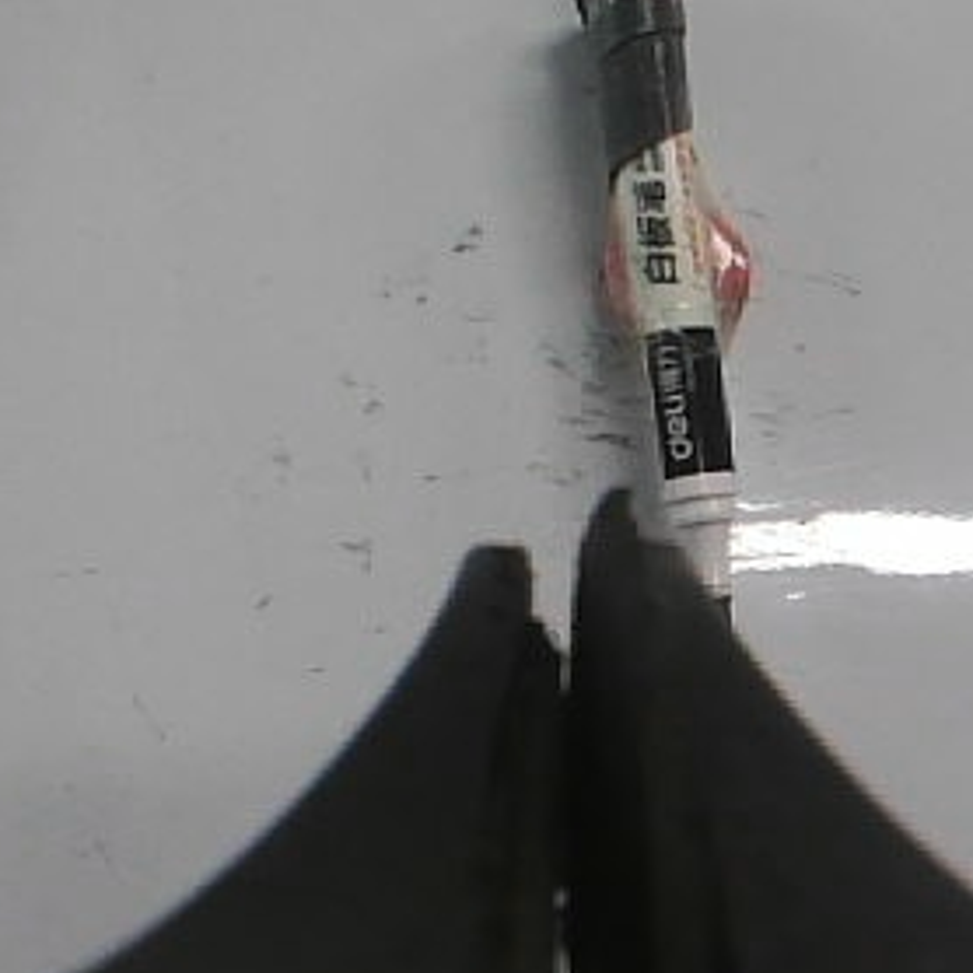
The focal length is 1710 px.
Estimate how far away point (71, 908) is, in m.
0.328
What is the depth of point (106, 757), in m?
0.333
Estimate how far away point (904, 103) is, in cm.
35.9
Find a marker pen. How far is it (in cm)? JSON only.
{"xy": [677, 264], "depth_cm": 32.5}
